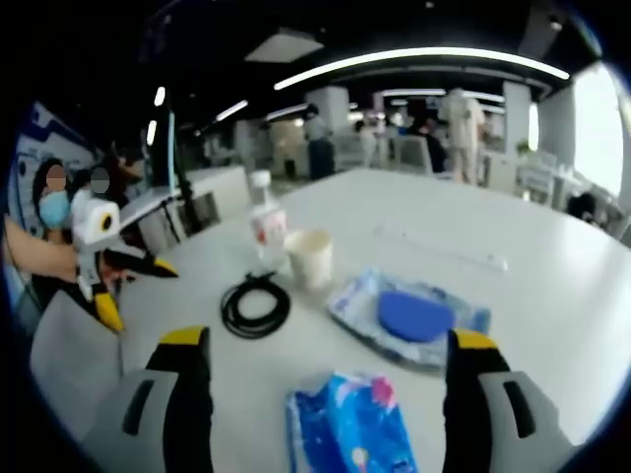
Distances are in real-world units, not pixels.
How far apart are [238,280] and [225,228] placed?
0.952ft

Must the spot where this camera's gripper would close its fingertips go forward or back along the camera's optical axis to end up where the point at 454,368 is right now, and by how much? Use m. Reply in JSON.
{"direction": "back", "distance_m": 0.059}

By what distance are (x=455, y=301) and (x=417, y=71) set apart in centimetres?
567.6

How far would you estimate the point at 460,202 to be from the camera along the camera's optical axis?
22.60 inches

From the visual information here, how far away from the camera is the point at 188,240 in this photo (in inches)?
21.28

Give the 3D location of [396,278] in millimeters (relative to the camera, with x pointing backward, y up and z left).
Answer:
(-306, -60, -110)

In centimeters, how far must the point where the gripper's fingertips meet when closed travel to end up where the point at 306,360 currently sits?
12.8

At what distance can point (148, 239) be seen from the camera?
4.478ft

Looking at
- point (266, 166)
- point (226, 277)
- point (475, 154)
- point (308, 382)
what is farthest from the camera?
point (266, 166)

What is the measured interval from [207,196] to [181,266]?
1723 mm

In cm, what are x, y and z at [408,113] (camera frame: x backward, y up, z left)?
(-265.7, 196.5, -129.6)

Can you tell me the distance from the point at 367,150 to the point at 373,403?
113.11 inches

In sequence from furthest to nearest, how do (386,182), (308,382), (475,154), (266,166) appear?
1. (266,166)
2. (475,154)
3. (386,182)
4. (308,382)

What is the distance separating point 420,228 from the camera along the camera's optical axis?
0.456 m

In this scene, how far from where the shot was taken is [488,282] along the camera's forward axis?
27.2cm

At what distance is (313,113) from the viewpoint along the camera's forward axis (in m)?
3.232

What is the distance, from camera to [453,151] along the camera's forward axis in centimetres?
193.1

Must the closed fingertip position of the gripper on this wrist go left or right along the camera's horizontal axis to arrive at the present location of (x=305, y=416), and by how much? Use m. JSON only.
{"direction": "left", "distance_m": 0.031}

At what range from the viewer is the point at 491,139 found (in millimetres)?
2858

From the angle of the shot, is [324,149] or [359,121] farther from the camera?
[324,149]

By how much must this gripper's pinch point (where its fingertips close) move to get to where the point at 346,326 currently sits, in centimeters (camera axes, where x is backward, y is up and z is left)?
(-12.6, -5.7, -1.6)

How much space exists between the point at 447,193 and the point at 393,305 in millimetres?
584

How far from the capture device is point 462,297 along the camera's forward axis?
0.261 meters

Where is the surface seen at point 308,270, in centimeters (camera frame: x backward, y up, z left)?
(-28.7, -4.3, 2.4)

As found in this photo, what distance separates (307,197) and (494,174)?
2731mm

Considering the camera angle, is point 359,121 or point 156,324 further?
point 359,121

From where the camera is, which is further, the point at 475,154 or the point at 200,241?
the point at 475,154
